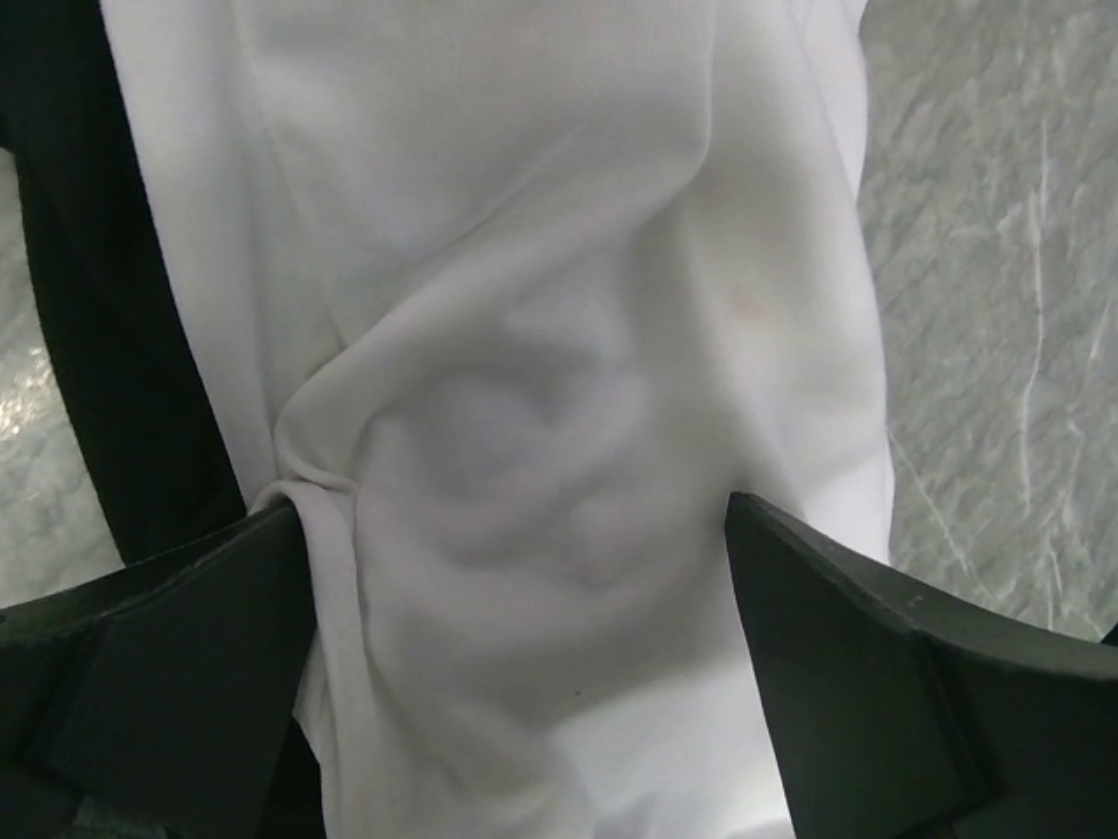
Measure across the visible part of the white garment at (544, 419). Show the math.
Real size ≈ 13.8 cm
Endpoints: (219, 419), (883, 419)
Apparent size = 883 - 219 = 664 px
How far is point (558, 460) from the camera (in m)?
0.13
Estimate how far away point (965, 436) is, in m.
0.23
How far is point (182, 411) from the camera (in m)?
0.12
